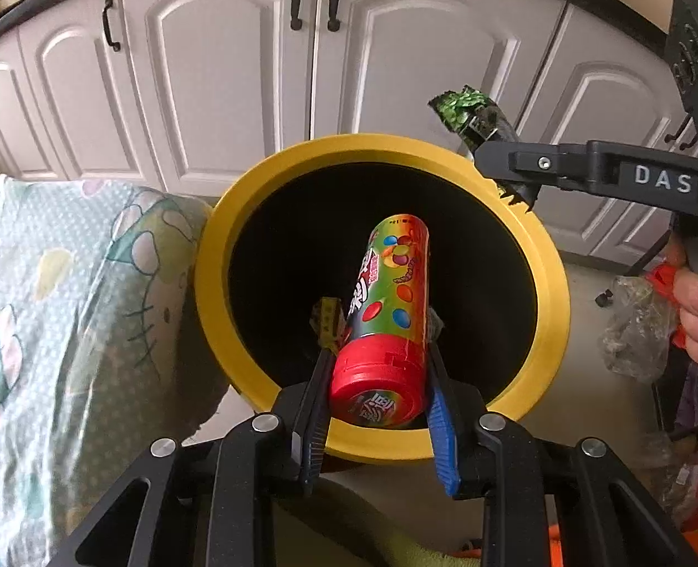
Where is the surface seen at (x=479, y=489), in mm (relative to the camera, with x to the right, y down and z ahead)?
(28, 46, 62)

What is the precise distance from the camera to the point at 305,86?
0.542 metres

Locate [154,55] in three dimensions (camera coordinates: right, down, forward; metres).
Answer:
(-0.390, -0.439, 0.475)

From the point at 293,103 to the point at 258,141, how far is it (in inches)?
4.84

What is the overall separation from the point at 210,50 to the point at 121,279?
0.556m

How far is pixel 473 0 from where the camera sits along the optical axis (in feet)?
1.192

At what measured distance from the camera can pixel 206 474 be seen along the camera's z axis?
0.213 feet

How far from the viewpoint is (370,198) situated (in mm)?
330

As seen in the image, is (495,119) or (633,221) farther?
(633,221)

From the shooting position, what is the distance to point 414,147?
29.7 cm

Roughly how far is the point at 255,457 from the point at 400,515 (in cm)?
67.4

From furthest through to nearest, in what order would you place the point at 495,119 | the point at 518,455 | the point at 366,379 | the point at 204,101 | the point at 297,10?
the point at 204,101, the point at 297,10, the point at 495,119, the point at 366,379, the point at 518,455

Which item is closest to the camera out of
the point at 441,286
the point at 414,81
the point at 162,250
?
the point at 162,250

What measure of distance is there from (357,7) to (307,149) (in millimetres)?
341

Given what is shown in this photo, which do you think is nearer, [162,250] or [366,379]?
[366,379]

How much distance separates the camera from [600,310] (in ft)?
2.727

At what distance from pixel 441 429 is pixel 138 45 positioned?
30.18 inches

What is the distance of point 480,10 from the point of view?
375mm

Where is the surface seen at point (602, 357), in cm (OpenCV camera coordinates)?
(71.5, 21.7, 75.9)

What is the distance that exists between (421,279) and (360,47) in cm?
52.0

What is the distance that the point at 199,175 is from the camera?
0.748 m

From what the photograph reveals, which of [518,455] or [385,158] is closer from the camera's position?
[518,455]

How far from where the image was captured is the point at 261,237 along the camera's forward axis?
27.3cm
